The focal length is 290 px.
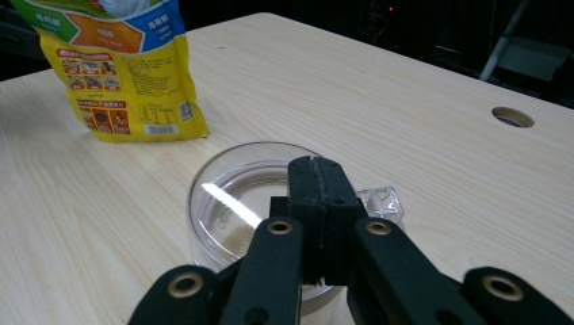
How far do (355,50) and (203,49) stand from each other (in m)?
0.270

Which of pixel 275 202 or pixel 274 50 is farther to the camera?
pixel 274 50

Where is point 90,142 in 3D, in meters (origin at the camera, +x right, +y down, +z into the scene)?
(-0.212, -0.022, 0.315)

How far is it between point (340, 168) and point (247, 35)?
52.2cm

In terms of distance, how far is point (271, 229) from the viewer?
0.075m

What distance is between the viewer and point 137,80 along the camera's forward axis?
26.8cm

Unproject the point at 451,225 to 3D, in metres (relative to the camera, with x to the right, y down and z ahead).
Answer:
(0.143, 0.054, 0.253)

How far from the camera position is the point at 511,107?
406 millimetres

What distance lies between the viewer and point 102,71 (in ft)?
0.872

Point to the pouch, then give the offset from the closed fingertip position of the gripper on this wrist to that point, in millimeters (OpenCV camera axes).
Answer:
(127,75), offset (-153, -89, 154)

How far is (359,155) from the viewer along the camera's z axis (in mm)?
316

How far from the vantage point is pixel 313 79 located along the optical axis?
0.443m

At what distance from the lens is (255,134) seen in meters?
0.337

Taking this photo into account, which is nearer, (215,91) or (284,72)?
(215,91)

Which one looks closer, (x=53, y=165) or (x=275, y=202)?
(x=275, y=202)

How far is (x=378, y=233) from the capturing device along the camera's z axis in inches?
2.82

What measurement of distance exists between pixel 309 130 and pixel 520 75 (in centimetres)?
155.9

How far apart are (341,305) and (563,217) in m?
0.229

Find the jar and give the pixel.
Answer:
[230,203]
